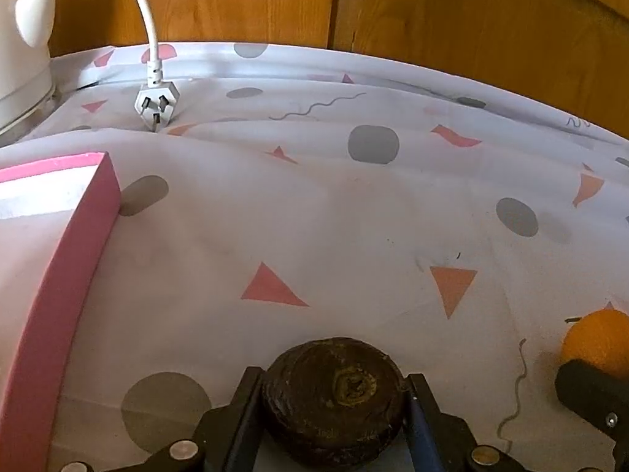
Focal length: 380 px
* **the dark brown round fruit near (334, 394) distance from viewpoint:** 10.1cm.
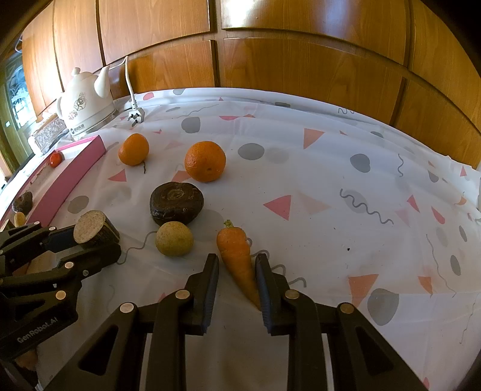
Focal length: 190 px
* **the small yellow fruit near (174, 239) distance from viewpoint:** 11.4cm.
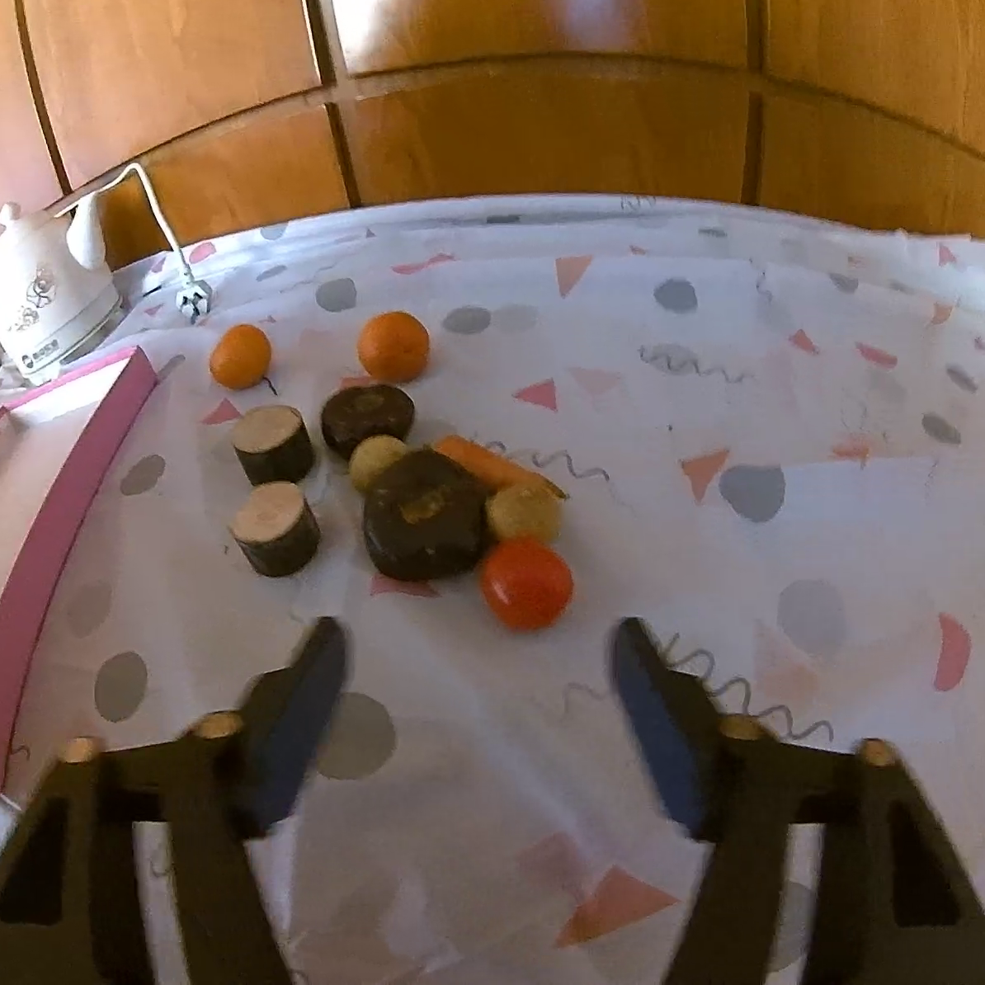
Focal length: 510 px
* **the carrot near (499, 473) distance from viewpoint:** 20.2cm.
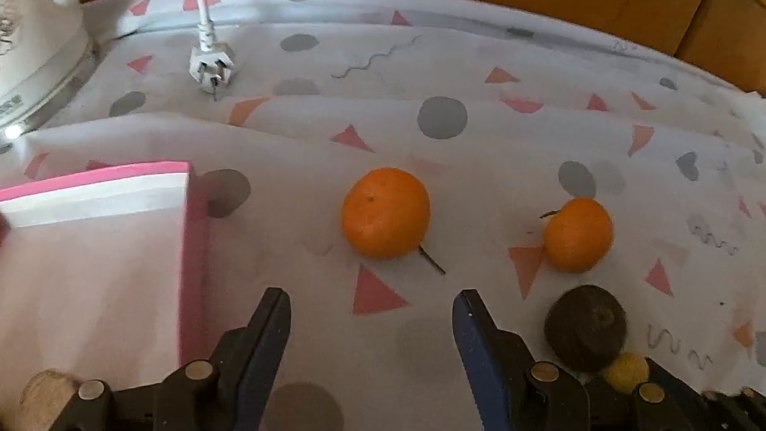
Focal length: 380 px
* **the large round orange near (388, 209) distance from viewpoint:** 15.7cm.
